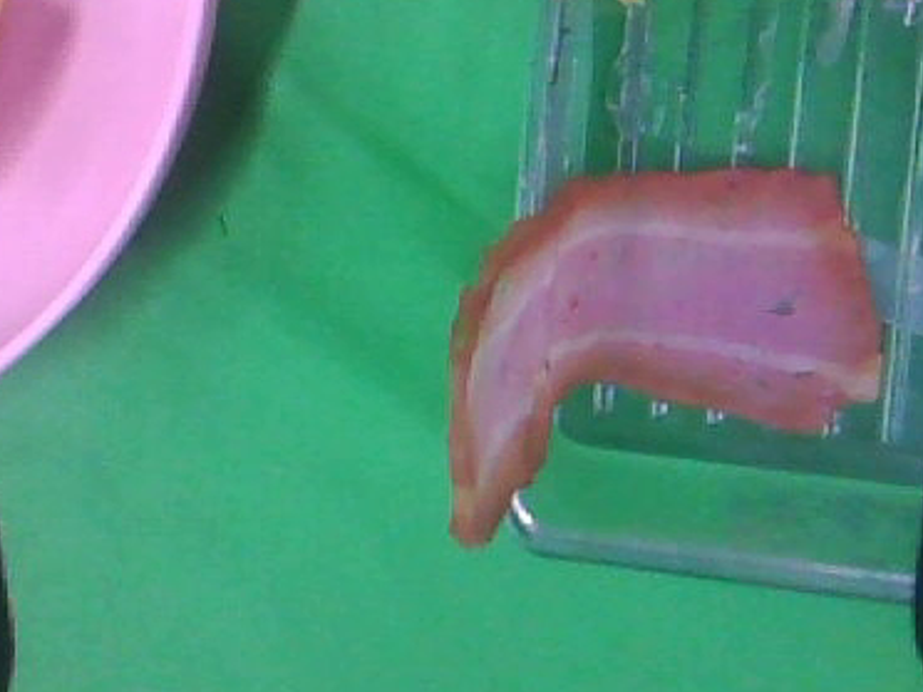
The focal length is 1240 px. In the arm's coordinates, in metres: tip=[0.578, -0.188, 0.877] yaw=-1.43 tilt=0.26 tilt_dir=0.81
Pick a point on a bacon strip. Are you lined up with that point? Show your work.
Bacon strip: at (713, 291)
Spot straight below the gripper: (494, 397)
Offset right in the picture ≈ 0.036 m
Offset up in the picture ≈ 0.003 m
Picture right, in the arm's axes = (cos(yaw), sin(yaw)) = (cos(-1.43), sin(-1.43)) = (0.140, -0.990)
Picture up, in the arm's axes = (-sin(yaw), cos(yaw)) = (0.990, 0.140)
Move = offset right * picture right + offset up * picture up = 0.036 * (0.140, -0.990) + 0.003 * (0.990, 0.140) = (0.008, -0.035) m
New position = tip + move = (0.578, -0.188) + (0.008, -0.035) = (0.586, -0.223) m
Length of the move = sqrt(0.008^2 + (-0.035)^2) = 0.036 m
Lined up (within 0.02 m)? 0.036 >= 0.02, so no
